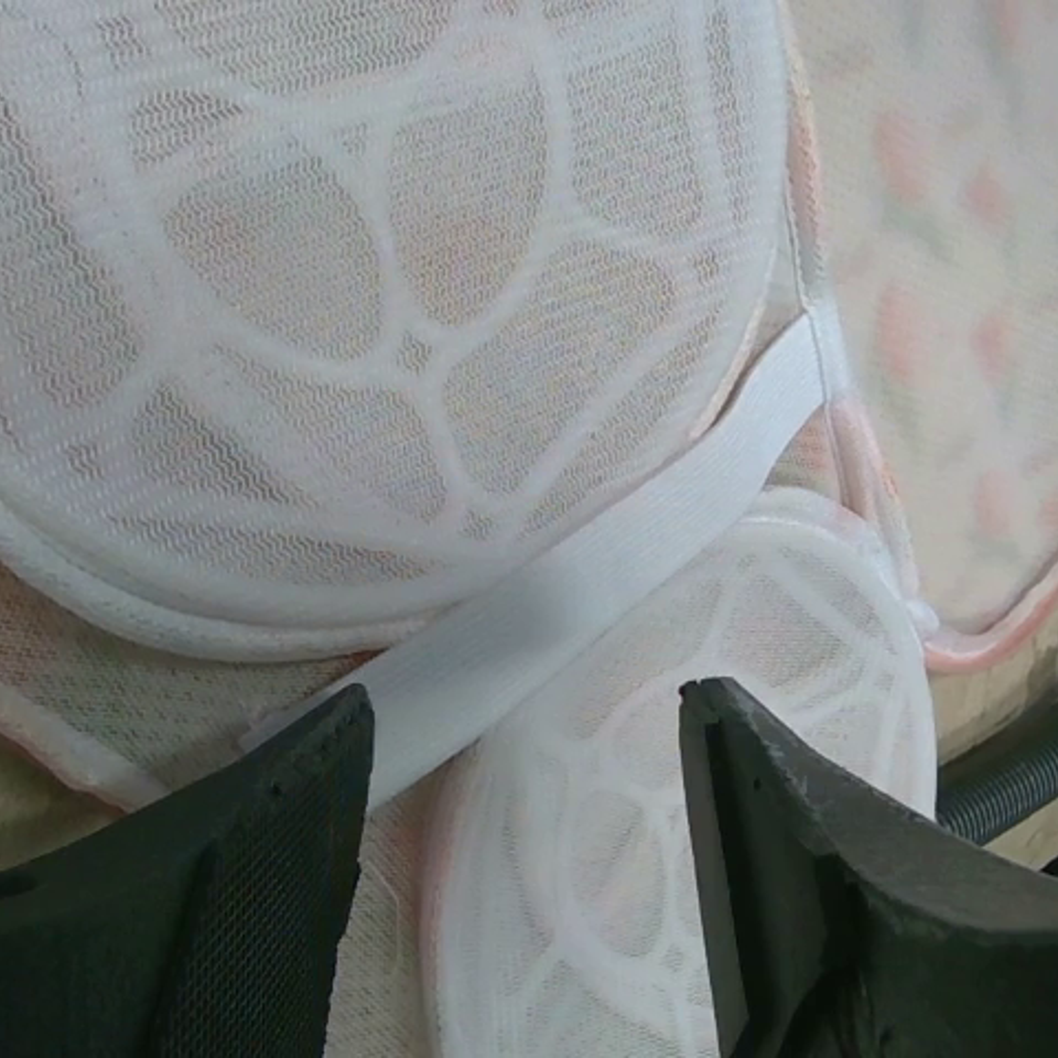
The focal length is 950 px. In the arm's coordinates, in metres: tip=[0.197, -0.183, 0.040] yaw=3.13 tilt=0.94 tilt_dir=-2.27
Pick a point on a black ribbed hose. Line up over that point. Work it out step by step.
Black ribbed hose: pixel (1001, 781)
Going straight down, the gripper lands at: (486, 675)
Error right in the image ≈ 0.198 m
Error up in the image ≈ -0.076 m
Image right, in the arm's axes = (cos(yaw), sin(yaw)) = (cos(3.13), sin(3.13)) = (-1.000, 0.012)
Image up, in the arm's axes = (-sin(yaw), cos(yaw)) = (-0.012, -1.000)
Move = error right × image right + error up × image up = 0.198 × (-1.000, 0.012) + (-0.076) × (-0.012, -1.000) = (-0.197, 0.078) m
New position = tip + move = (0.197, -0.183) + (-0.197, 0.078) = (0.000, -0.105) m
Distance to move = √((-0.197)² + 0.078²) = 0.212 m
Lined up already (within 0.02 m)? 0.212 ≥ 0.02, so no
